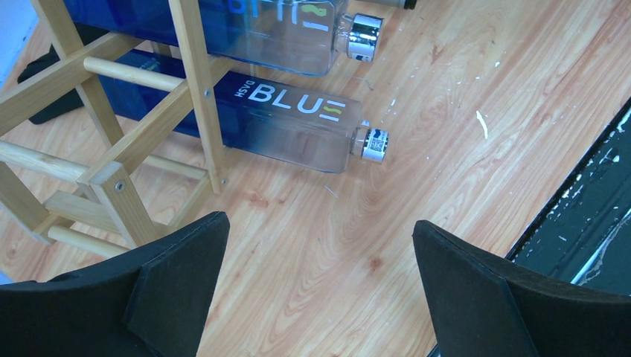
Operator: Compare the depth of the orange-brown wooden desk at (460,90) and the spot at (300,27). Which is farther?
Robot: the orange-brown wooden desk at (460,90)
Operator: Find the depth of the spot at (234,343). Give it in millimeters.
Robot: 426 millimeters
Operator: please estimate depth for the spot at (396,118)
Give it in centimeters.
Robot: 39.0 centimeters
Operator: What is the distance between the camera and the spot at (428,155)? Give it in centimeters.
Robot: 38.5 centimeters
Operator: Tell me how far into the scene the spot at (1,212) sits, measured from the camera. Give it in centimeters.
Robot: 47.7 centimeters
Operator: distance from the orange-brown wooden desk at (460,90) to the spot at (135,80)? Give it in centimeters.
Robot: 34.0 centimeters
